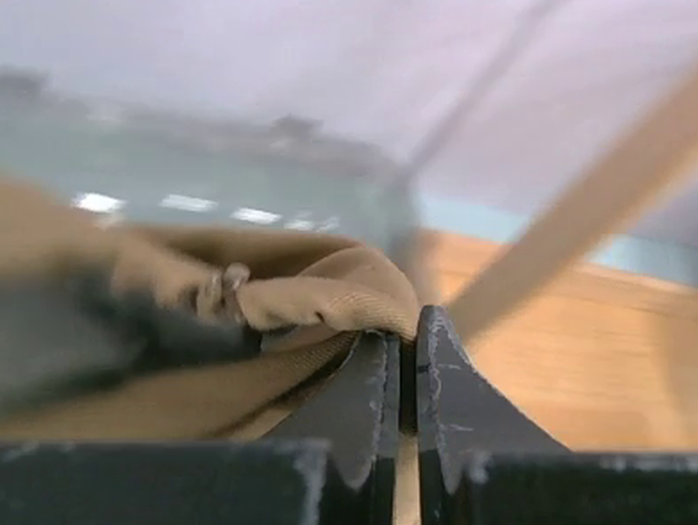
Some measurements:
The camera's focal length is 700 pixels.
The spot at (515, 349) — depth? Measure in inches. Return JSON.
Answer:
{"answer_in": 27.8}
How much distance separates the camera from the spot at (88, 18)? Measure in inches. Return JSON.
Answer:
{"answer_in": 20.2}
Figure out whether the spot at (172, 184) or the spot at (540, 302) is nearer the camera. Return JSON.
Answer:
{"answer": "spot at (172, 184)"}
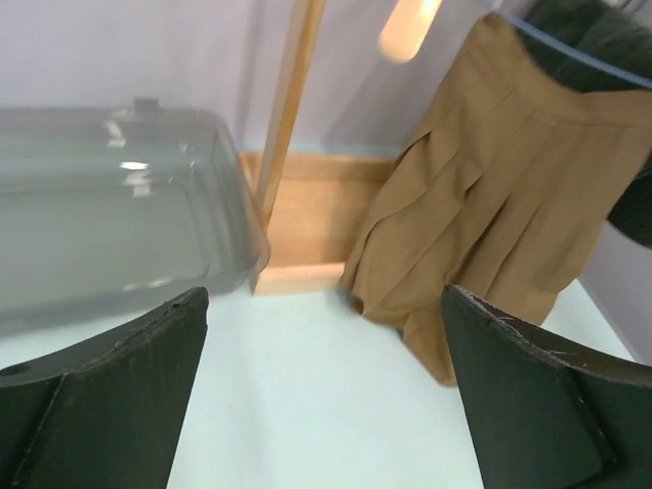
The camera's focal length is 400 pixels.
The spot at (544, 425) — depth? Measure in inches. Return JSON.
Answer:
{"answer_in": 3.1}
How much distance separates the camera from the spot at (253, 414)? Measure in inches. Return JSON.
Answer:
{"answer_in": 18.2}
